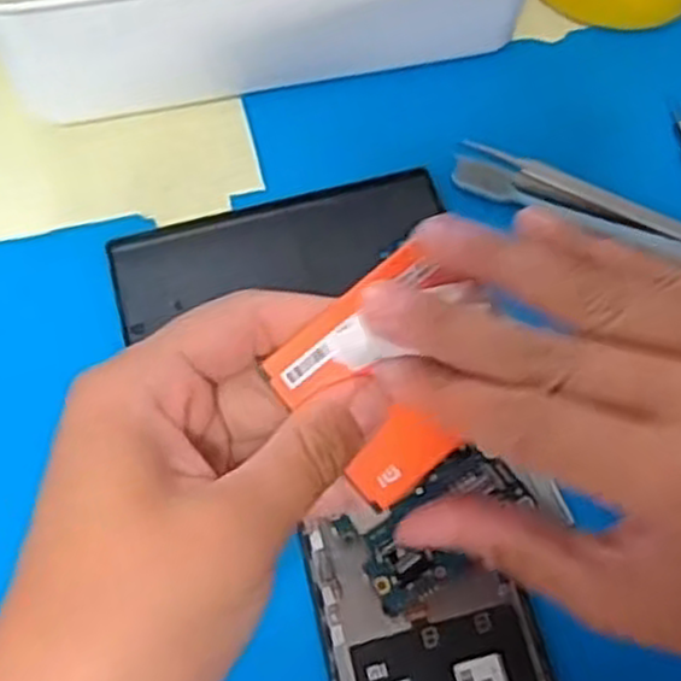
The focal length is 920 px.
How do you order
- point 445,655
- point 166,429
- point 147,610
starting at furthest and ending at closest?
point 445,655, point 166,429, point 147,610

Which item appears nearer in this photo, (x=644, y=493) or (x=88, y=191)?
(x=644, y=493)

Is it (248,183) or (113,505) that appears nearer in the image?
(113,505)

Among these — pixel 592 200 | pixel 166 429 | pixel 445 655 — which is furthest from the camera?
pixel 592 200

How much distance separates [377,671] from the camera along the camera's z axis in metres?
0.302

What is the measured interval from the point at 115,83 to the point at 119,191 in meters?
0.045

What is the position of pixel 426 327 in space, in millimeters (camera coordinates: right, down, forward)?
(23, -4, 248)

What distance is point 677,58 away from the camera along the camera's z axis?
43.9 centimetres

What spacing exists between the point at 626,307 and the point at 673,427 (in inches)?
1.42

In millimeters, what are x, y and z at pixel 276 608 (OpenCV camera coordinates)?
(-20, 86, 314)

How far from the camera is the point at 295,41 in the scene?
39.7cm

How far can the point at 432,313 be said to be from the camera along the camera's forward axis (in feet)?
0.814

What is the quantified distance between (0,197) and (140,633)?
0.244 metres

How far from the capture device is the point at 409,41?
41.5 cm

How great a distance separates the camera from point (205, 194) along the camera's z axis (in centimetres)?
39.4

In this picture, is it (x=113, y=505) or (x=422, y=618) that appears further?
(x=422, y=618)

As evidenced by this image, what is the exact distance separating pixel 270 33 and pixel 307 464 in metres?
0.220

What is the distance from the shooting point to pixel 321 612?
311 millimetres

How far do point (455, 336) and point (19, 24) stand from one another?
0.229 meters

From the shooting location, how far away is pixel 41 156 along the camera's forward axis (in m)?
0.408

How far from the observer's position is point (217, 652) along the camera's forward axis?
0.740 feet

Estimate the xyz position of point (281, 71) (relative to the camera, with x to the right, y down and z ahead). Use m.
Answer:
(-0.026, -0.121, 0.407)

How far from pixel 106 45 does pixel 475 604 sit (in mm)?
259
